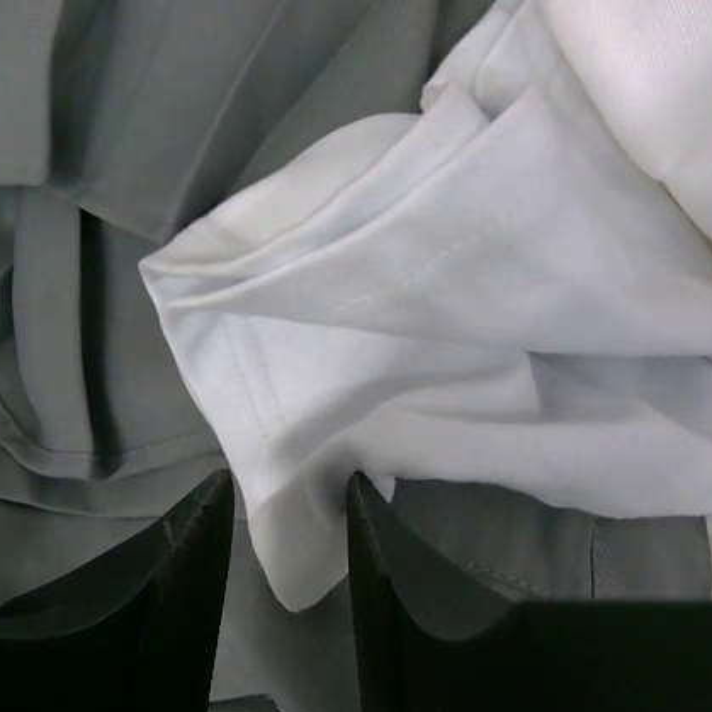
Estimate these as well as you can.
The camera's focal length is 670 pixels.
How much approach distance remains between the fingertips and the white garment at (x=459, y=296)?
19 millimetres
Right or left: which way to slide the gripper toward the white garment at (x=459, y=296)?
right
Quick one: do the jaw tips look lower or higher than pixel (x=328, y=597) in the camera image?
higher
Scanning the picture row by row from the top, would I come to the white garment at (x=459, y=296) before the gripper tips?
yes
